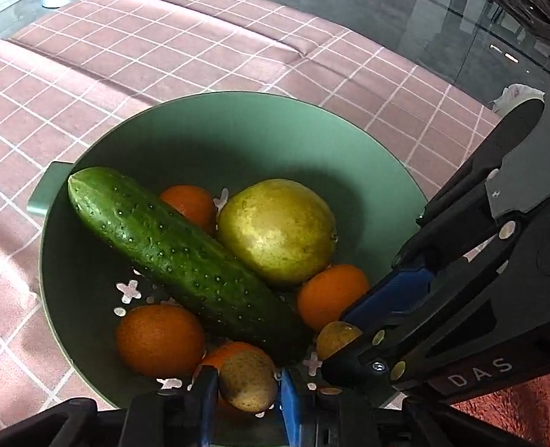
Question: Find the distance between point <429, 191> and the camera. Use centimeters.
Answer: 33.3 centimeters

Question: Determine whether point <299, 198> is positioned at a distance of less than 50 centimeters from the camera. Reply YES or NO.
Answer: YES

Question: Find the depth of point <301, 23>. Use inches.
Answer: 18.4 inches

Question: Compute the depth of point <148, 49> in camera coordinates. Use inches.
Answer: 15.6 inches

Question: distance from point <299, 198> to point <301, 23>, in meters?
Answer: 0.346 meters

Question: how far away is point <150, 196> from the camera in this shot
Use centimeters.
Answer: 19.6 centimeters

